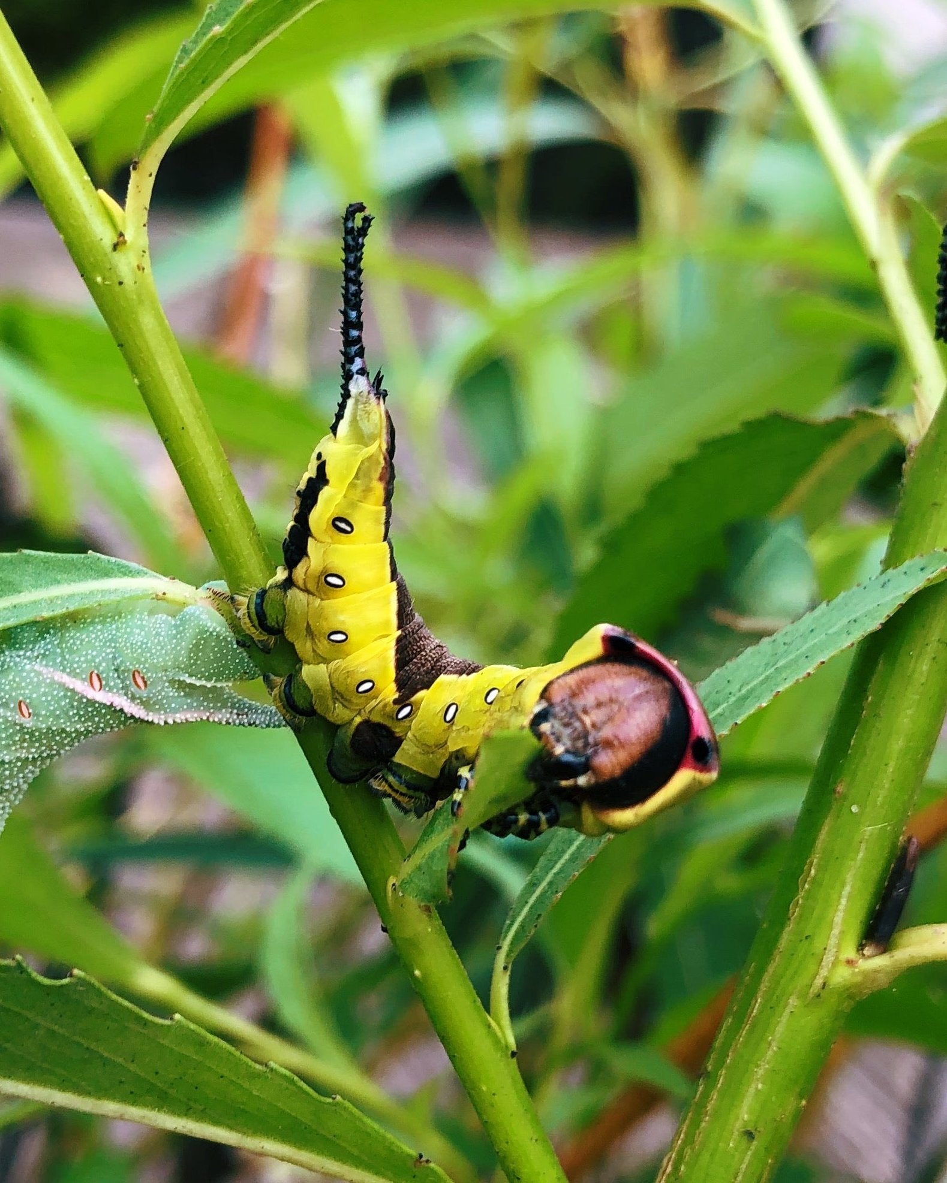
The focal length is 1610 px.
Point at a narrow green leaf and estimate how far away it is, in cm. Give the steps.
Pixel: (712, 507)
Edge pixels: (550, 647), (877, 415)
Span in pixels = √((877 − 550)² + (647 − 415)²) = 401 px
True span ≈ 2.6 cm
Depth = focal length × true span / span in pixels = 1610 × 2.6 / 401 = 10.4 cm
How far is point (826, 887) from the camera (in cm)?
7.9
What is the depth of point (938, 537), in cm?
8.1
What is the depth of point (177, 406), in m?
0.075
